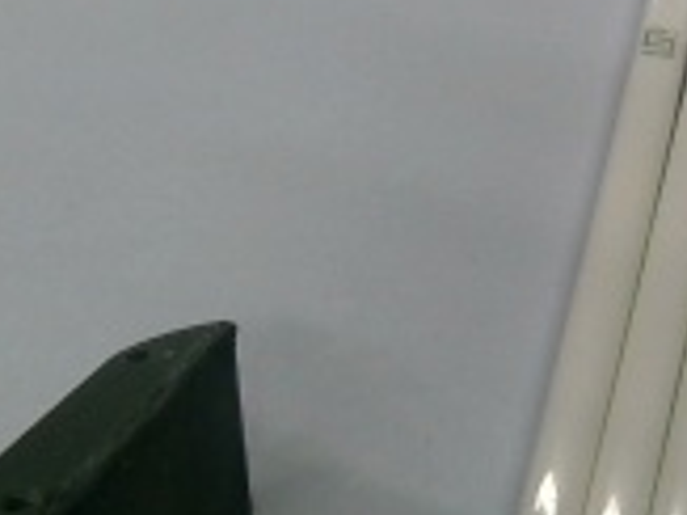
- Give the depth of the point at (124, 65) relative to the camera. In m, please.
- About 0.144 m
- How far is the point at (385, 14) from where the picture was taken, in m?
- About 0.141 m
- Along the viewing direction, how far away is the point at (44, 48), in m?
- About 0.148 m
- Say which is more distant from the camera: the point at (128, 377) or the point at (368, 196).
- The point at (368, 196)
